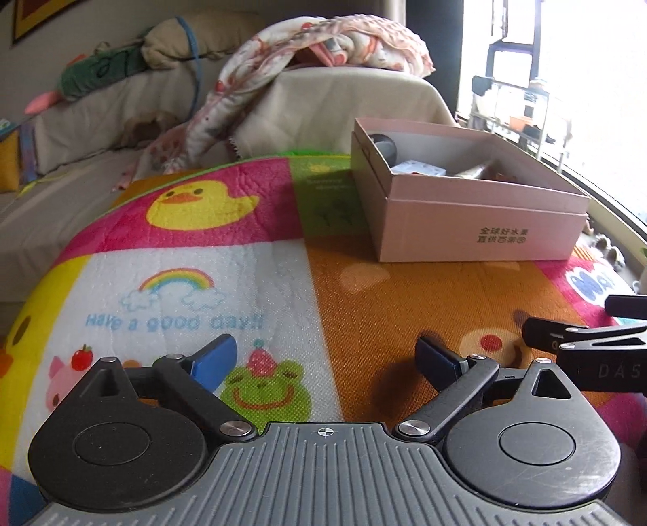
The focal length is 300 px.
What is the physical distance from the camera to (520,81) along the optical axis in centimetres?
190.6

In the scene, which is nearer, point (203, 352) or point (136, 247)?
point (203, 352)

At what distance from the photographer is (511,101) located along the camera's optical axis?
6.508ft

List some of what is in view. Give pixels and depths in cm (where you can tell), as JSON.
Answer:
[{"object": "patterned blanket", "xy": [257, 62]}, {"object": "sofa", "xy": [100, 134], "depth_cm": 83.4}]

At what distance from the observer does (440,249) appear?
0.699 ft

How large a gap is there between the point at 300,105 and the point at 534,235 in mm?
350

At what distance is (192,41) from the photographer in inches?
28.56

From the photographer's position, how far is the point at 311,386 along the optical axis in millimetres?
143

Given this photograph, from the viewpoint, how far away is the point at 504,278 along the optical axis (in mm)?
207

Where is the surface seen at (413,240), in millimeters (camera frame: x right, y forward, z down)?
(63, 208, -19)

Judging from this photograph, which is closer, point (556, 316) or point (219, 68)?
point (556, 316)

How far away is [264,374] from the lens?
0.147m

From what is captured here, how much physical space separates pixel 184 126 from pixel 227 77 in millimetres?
260

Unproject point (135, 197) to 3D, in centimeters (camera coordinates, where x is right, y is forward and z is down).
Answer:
(-24.3, 32.8, -9.0)

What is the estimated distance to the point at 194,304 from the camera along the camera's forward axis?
182mm

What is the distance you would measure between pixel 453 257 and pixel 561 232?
4.45 inches

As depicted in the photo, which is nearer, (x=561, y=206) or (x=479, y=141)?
(x=561, y=206)

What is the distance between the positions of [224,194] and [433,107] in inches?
13.44
